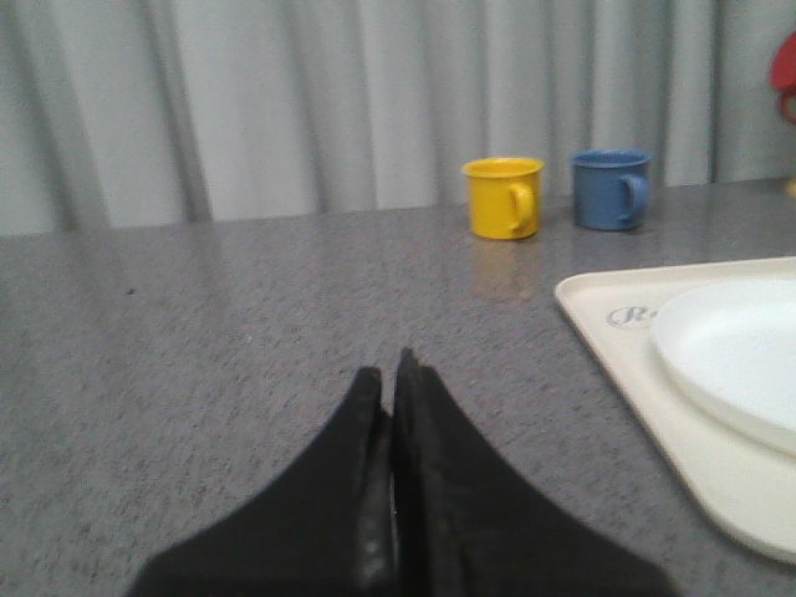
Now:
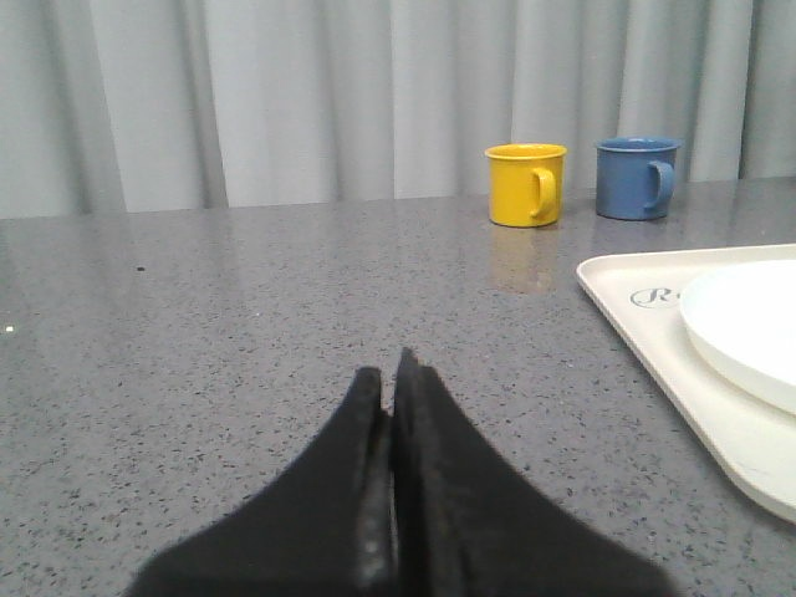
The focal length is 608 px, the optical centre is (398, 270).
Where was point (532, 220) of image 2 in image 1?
[512, 234]
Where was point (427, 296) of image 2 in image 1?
[414, 318]
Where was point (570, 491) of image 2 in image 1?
hidden
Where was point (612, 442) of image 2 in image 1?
[592, 470]
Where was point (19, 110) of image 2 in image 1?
out of view
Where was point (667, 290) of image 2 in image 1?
[643, 309]
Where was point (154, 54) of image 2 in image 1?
[135, 70]
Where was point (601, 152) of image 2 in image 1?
[575, 167]
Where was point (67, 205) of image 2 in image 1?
[50, 221]
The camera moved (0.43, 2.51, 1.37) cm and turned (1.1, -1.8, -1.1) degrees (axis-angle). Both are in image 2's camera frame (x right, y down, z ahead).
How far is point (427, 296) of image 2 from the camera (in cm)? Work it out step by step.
Match in image 1: (414, 318)
Lens distortion: small
Corrected for the turn = (414, 318) rotated by (-1.1, 1.8, 1.1) degrees = (432, 330)
Disparity in y = 330 - 296 = 34 px
Pixels from centre = 330 - 270 = 60 px
Depth = (focal length * move down - pixels from centre * move ahead) / disparity = (608 * 2.51 - 60 * 1.37) / 34 = (1526.08 - 82.2) / 34 = 1443.88 / 34 = 42.5 cm
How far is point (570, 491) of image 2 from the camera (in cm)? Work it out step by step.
Match in image 1: hidden, so can't triangulate
Depth by eye: about 23.6 cm
